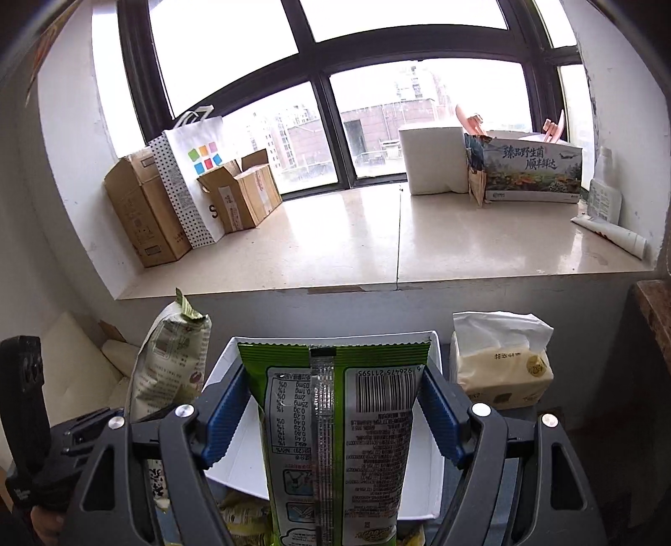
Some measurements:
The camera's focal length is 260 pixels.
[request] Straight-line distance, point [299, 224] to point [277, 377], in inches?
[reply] 23.4 inches
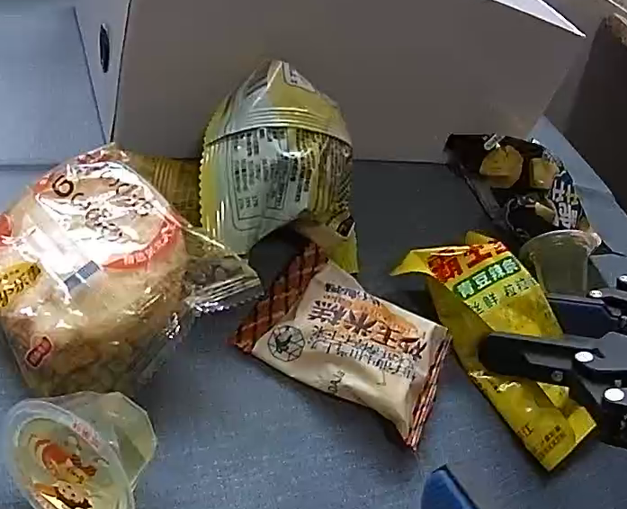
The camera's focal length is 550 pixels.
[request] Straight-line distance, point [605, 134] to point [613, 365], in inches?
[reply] 34.0 inches
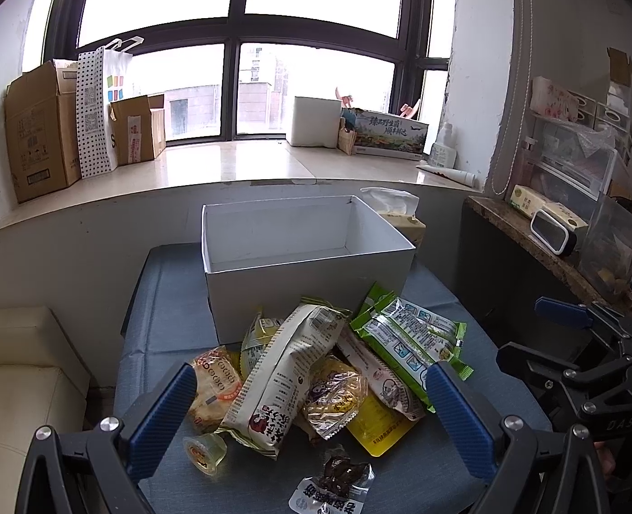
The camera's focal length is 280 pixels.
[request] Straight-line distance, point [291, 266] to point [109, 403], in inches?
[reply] 38.0 inches
